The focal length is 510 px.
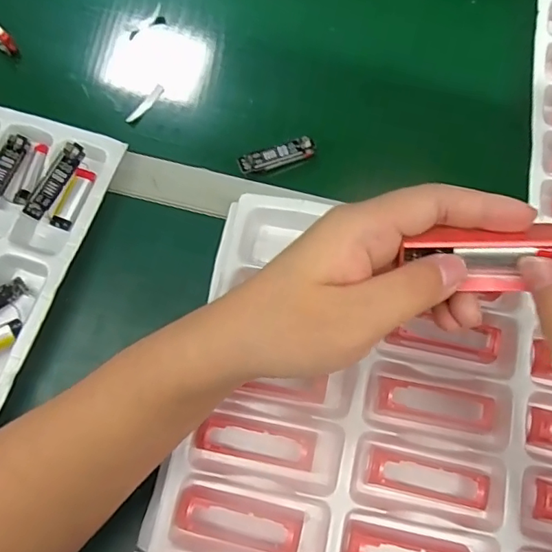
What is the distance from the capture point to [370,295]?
21.3cm

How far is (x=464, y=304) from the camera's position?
23.9 cm

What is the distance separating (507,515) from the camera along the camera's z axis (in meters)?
0.321

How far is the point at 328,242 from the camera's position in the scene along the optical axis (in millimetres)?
222

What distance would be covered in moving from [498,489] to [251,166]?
31.9 cm

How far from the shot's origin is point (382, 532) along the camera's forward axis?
1.102 ft

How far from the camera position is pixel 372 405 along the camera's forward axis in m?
0.364

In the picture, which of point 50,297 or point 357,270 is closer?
point 357,270

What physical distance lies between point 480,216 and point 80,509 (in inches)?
10.30

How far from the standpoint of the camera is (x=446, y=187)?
22.3cm

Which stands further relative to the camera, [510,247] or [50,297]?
[50,297]

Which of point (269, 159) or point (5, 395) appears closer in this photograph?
point (5, 395)

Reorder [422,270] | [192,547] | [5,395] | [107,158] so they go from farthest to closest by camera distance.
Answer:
[107,158] → [5,395] → [192,547] → [422,270]

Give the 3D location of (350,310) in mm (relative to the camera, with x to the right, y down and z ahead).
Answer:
(32, 14, 212)

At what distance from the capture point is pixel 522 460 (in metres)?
0.332

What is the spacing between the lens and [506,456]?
1.096 ft

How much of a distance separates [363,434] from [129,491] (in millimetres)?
153

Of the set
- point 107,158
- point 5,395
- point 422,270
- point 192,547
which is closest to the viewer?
point 422,270

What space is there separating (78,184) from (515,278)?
36.4 cm

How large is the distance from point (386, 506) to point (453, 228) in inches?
7.86

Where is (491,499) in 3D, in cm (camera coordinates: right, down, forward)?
(14.7, 15.2, 33.6)

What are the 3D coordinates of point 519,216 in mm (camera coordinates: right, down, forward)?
(110, -27, 224)

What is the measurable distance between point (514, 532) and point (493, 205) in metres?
0.226
